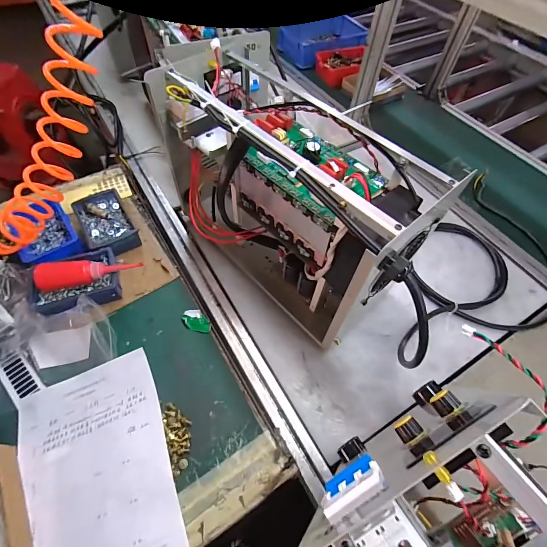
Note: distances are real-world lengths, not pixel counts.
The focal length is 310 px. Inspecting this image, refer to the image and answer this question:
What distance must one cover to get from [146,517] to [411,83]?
4.663 ft

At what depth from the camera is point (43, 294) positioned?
54.8cm

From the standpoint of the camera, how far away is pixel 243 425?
19.22 inches

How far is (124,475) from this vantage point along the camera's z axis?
16.87 inches

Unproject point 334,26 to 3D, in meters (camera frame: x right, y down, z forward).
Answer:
(0.252, -1.026, 1.293)

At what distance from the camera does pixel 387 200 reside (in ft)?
1.410

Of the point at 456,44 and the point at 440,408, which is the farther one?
the point at 456,44

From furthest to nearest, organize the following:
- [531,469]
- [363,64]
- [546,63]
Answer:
[546,63] > [363,64] > [531,469]

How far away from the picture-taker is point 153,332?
1.856 feet

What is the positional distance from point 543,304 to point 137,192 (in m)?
0.928

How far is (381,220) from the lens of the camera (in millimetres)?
338

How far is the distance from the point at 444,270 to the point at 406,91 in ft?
2.553

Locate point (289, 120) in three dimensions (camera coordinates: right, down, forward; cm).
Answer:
(2.5, -24.2, 49.3)

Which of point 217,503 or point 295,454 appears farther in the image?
point 295,454

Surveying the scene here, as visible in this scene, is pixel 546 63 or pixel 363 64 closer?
pixel 363 64

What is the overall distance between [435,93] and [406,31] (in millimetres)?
1054

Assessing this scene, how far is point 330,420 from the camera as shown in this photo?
1.685ft

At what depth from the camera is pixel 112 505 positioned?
1.362ft

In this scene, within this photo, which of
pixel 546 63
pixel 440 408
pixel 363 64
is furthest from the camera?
pixel 546 63

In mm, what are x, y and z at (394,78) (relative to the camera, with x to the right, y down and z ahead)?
(410, -661, 1056)

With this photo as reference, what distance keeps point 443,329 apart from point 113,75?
122.3cm

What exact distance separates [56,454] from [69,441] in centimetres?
2.2

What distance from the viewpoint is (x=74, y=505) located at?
1.380ft
